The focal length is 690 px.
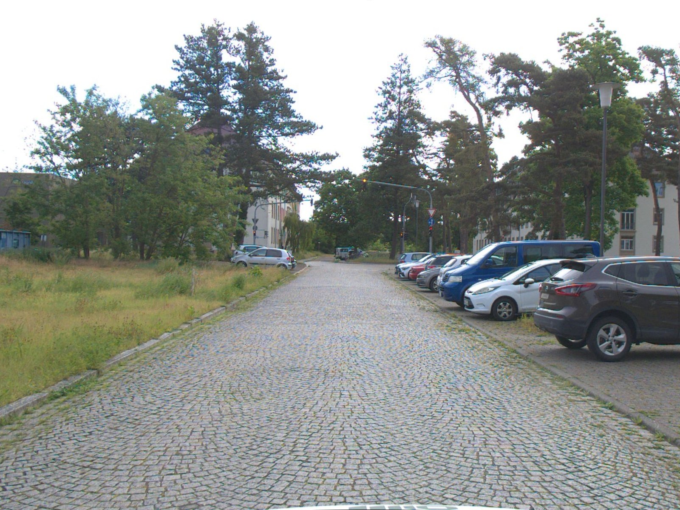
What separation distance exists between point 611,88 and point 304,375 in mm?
10747

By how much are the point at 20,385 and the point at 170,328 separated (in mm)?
5508

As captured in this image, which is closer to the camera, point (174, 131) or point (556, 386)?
point (556, 386)

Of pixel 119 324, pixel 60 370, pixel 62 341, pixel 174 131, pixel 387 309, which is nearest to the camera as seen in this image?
pixel 60 370

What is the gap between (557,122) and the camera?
144 feet

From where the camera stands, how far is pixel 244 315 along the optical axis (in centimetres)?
1688

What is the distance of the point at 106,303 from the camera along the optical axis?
52.4ft

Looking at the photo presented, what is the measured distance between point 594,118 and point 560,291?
44572 millimetres

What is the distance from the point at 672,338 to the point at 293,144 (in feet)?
187

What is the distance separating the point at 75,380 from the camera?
26.2 ft

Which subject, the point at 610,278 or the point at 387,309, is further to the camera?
the point at 387,309

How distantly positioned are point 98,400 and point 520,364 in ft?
19.7

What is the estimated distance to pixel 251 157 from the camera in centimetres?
6021

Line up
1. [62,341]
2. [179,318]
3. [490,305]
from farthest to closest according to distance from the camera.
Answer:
[490,305], [179,318], [62,341]

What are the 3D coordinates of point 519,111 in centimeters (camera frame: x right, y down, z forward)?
(1107, -843, 4179)

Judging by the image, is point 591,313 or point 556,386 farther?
point 591,313

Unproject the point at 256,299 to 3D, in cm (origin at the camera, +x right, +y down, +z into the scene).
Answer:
(-270, 137, 2236)

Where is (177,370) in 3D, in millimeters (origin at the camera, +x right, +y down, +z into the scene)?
(-2085, 1407, 8882)

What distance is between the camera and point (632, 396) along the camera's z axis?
7836 mm

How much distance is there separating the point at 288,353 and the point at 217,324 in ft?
17.3

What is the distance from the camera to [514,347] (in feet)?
39.2

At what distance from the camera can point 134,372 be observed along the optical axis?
9.07 meters

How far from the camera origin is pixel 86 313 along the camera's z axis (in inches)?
584
